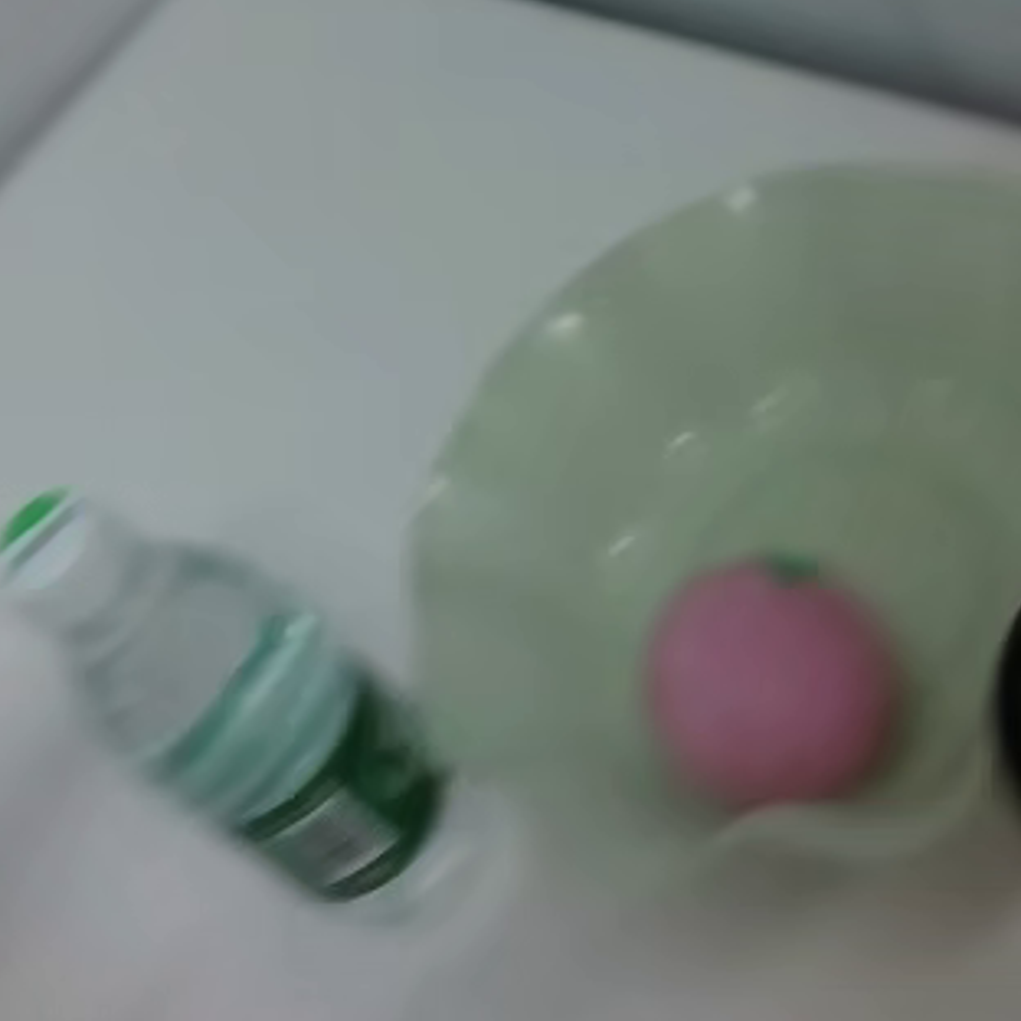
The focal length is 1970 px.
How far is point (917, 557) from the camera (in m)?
0.551
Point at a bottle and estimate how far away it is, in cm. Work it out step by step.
Pixel: (240, 708)
Endpoints: (148, 773), (289, 592)
Span in the image = √((289 - 148)² + (773 - 592)²) = 229 px
True span ≈ 5.8 cm
Distance = focal length × true span / span in the image = 1970 × 5.8 / 229 = 49.9 cm
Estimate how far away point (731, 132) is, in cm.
69.1
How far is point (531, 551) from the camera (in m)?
0.585
